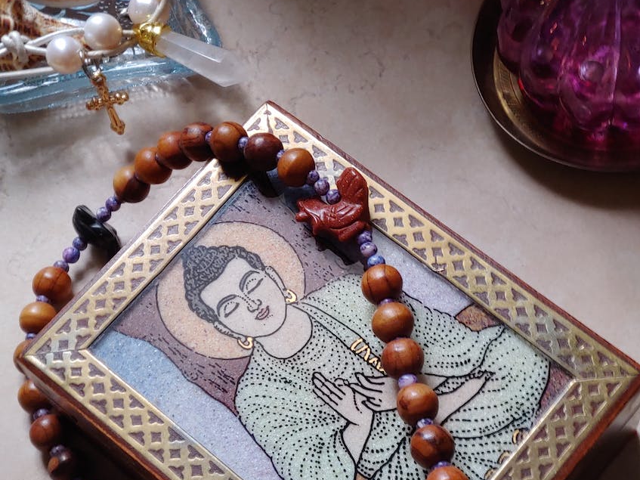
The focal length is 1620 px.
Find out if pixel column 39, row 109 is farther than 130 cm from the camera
No
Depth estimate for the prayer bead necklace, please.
Measured from the camera, the prayer bead necklace is 46.1 cm away.
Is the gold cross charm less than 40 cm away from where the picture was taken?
No
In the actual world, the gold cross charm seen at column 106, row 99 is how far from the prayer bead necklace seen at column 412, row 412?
The distance separating the gold cross charm seen at column 106, row 99 and the prayer bead necklace seen at column 412, row 412 is roughly 16.0 cm.
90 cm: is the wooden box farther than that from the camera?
No
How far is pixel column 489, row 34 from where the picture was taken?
The camera sees pixel column 489, row 34 at a depth of 54.9 cm.
